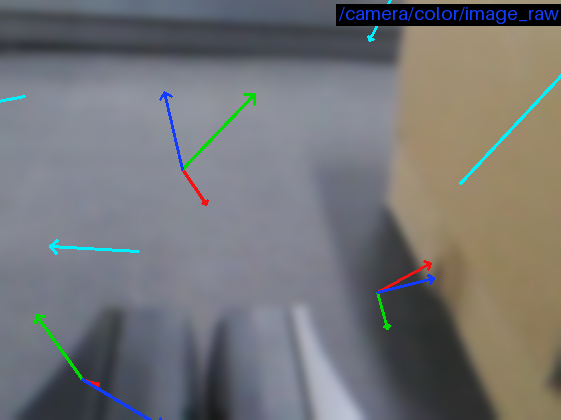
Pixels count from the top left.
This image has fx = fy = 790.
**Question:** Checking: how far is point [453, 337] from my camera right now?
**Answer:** About 43 cm.

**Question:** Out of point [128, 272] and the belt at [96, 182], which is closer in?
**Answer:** Point [128, 272].

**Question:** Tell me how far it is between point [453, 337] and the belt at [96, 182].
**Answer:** About 29 cm.

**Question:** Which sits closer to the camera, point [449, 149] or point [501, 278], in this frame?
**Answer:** Point [501, 278].

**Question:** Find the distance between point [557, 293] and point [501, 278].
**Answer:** About 6 cm.

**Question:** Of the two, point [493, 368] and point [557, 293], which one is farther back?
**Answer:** Point [493, 368].

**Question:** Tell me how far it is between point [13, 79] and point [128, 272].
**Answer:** About 46 cm.

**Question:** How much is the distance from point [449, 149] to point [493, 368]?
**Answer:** About 12 cm.

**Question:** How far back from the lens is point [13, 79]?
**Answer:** About 83 cm.

